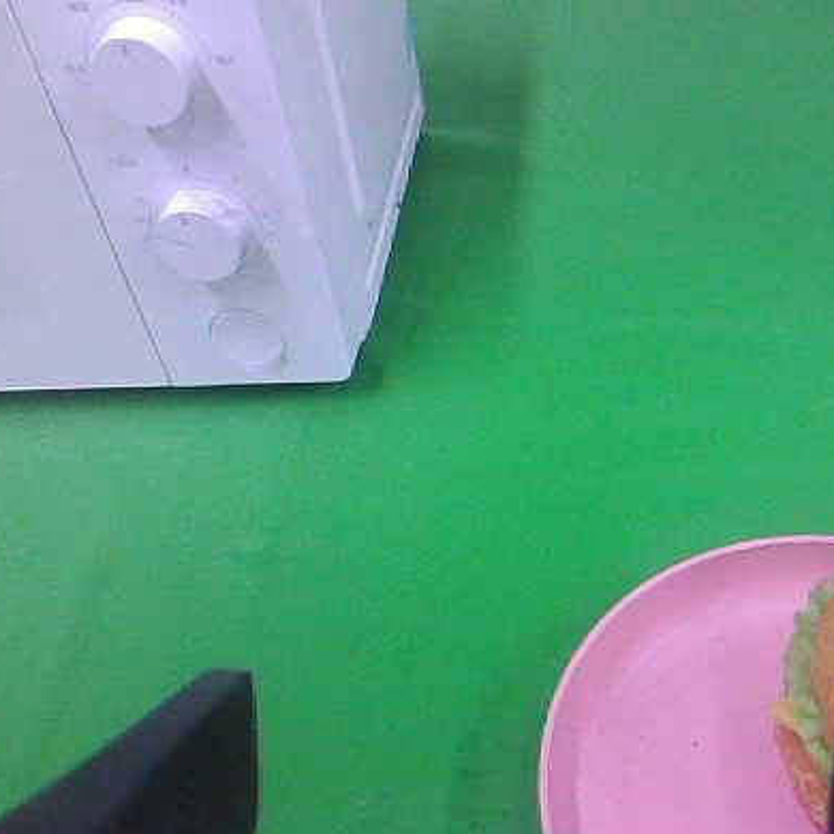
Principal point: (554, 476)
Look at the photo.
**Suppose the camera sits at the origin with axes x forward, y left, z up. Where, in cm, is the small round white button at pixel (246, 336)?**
(51.0, 14.7, 6.5)

